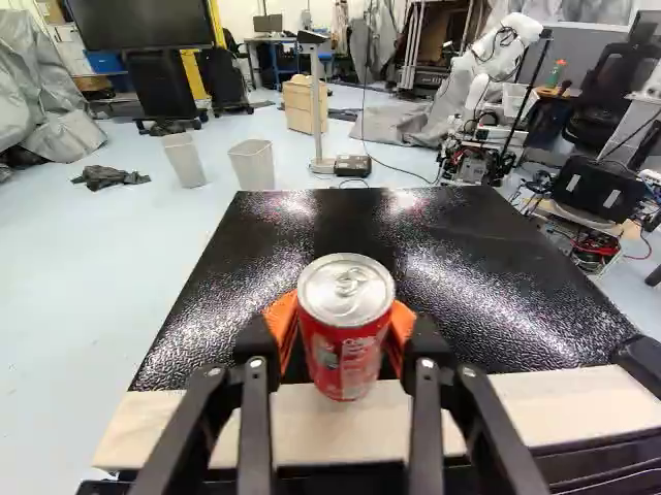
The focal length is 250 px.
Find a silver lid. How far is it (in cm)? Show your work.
Location: (345, 288)
Edges: (297, 289), (394, 289)
Apparent size = 394 − 297 = 97 px
True size ≈ 5.6 cm
Depth = focal length × true size ÷ apparent size = 250 × 5.6 ÷ 97 = 14.4 cm
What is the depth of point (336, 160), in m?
2.47
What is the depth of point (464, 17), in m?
3.57
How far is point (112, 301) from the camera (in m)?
1.25
